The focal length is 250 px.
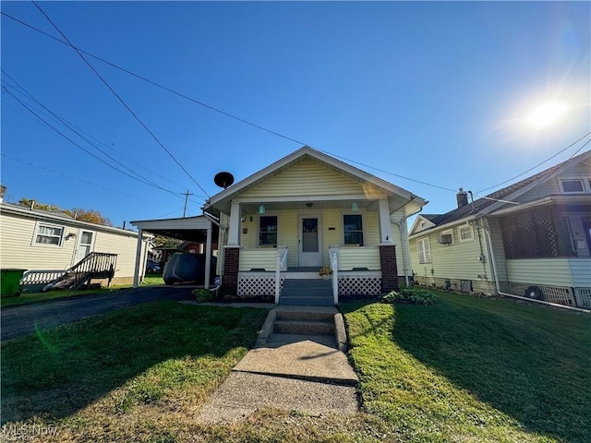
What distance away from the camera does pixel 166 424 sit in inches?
96.3

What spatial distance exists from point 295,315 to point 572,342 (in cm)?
564

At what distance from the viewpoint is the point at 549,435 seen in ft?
7.89

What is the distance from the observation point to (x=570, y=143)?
398 inches

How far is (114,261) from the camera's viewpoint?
1509 centimetres

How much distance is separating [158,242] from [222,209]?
3844 centimetres

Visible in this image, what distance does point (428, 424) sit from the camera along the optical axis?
98.4 inches

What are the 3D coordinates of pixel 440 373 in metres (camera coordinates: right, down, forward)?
(2.05, 2.14, 3.51)

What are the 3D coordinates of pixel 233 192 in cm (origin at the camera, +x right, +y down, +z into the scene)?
(-214, -100, 859)

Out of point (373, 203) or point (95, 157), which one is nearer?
point (373, 203)

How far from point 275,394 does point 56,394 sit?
102 inches

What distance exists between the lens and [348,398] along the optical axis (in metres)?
3.02

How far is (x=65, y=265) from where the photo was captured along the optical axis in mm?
13664

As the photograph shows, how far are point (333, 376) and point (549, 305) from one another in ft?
32.7

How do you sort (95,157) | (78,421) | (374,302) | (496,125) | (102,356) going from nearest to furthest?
1. (78,421)
2. (102,356)
3. (374,302)
4. (496,125)
5. (95,157)

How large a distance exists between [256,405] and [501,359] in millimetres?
4004

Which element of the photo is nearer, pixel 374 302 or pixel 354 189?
pixel 374 302

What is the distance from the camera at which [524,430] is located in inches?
96.6

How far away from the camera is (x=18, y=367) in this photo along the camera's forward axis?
3602 mm

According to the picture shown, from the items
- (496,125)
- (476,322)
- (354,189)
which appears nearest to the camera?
(476,322)

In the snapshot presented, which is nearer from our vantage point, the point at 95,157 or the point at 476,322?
the point at 476,322

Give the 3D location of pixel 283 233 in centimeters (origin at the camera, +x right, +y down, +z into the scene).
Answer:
(-48, 48, 1040)

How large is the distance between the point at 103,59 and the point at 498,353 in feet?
40.9
